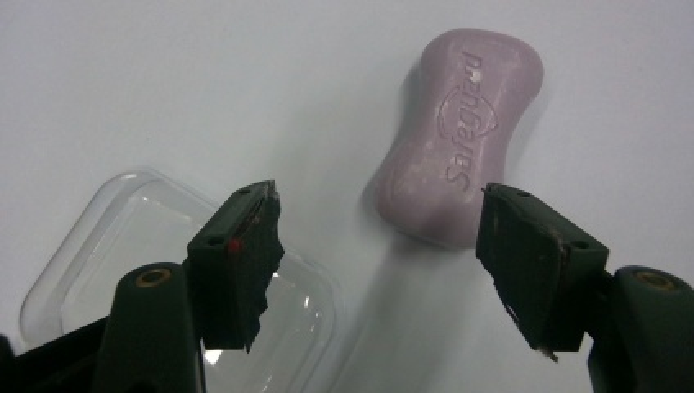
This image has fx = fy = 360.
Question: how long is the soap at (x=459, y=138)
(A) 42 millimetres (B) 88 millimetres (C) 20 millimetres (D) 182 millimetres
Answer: (B) 88 millimetres

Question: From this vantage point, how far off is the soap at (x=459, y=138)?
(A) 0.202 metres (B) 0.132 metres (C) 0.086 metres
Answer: (B) 0.132 metres

